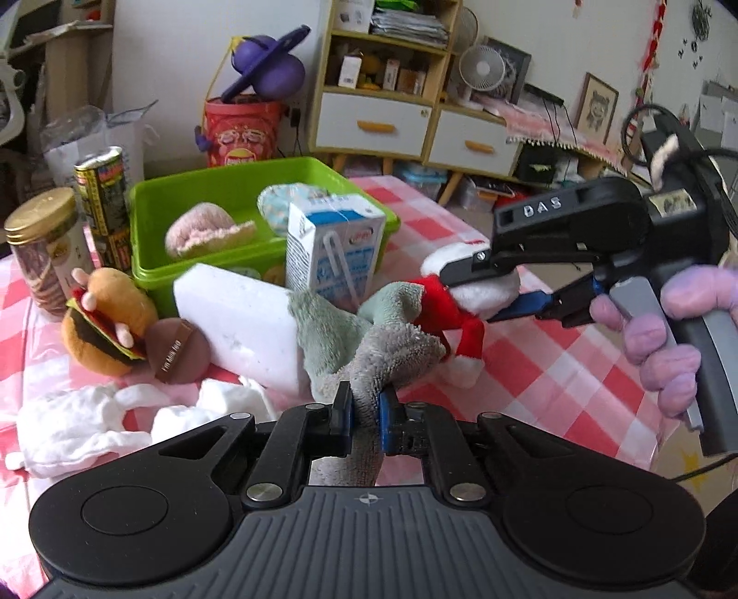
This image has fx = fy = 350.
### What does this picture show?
A black gripper is holding a grey and pale green soft toy over a table with plush toys, a green bin and a carton, while another robot arm reaches in from the right.

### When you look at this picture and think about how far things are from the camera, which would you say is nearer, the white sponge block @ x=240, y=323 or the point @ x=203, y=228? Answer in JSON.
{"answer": "white sponge block"}

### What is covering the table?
A red and white checked tablecloth covers it.

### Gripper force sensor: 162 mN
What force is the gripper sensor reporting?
162 mN

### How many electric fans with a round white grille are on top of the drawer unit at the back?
There is one fan.

